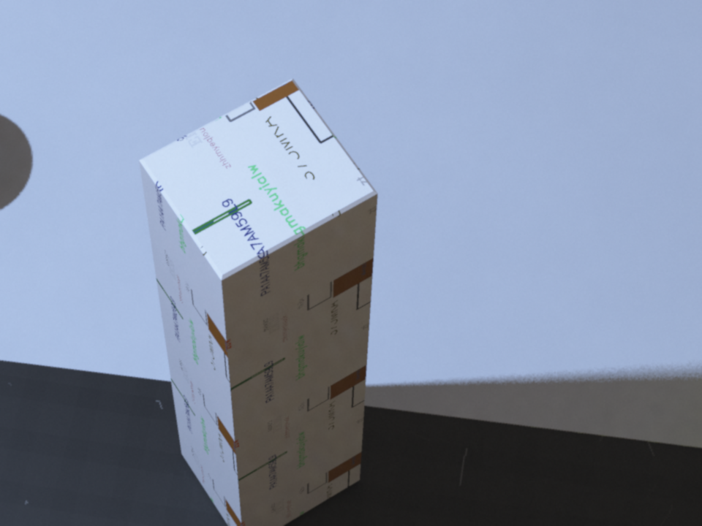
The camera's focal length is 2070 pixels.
Let me check the distance from the surface at <437, 41> to the box near <265, 303>. Roughly is fine.
10 inches
how far between the surface at <166, 265> and the surface at <99, 372>
Roughly is fine.
6 inches
Which object has the greater depth, the surface at <241, 158> or the surface at <437, 41>?
the surface at <437, 41>
Is the surface at <99, 372> further away from the camera than the box near <265, 303>? Return a boolean.
true
Tell which is farther away: the surface at <222, 490> or the surface at <166, 265>.
the surface at <222, 490>
